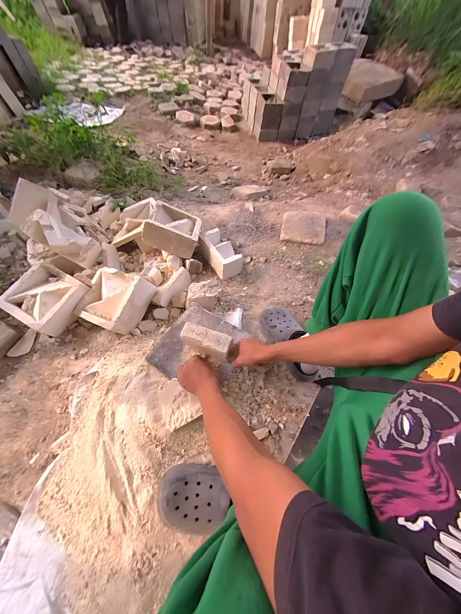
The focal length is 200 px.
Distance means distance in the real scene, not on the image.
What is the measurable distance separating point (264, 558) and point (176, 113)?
280.6 centimetres

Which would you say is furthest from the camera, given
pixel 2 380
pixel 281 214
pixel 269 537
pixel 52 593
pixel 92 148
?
pixel 92 148

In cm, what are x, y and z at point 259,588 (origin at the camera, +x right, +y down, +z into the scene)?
(2.1, 20.5, 14.5)

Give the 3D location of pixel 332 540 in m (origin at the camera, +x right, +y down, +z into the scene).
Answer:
(0.069, 0.159, 0.135)

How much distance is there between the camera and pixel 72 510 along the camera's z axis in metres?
0.46

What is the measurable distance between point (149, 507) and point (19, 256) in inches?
43.28

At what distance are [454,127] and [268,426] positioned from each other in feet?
7.21

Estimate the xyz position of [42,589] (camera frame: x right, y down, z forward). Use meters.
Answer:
(-0.384, 0.576, 0.407)

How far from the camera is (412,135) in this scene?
52.55 inches

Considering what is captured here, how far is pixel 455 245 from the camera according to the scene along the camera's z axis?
3.064 ft

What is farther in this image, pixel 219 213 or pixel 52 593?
pixel 219 213

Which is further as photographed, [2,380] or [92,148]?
[92,148]

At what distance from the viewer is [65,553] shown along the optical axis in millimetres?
436

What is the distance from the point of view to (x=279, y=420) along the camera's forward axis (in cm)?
59.3

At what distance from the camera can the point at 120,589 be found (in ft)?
1.32

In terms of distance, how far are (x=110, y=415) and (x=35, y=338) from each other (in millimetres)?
411

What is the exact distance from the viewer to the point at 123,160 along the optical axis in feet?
4.63

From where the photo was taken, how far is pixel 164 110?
1.92m

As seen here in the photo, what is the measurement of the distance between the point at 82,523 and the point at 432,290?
84.8 centimetres

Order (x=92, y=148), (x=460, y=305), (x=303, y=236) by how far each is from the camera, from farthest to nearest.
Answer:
(x=92, y=148), (x=303, y=236), (x=460, y=305)

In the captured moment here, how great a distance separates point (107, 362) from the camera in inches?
24.64

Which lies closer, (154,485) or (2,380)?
(154,485)

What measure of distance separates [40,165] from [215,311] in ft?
4.78
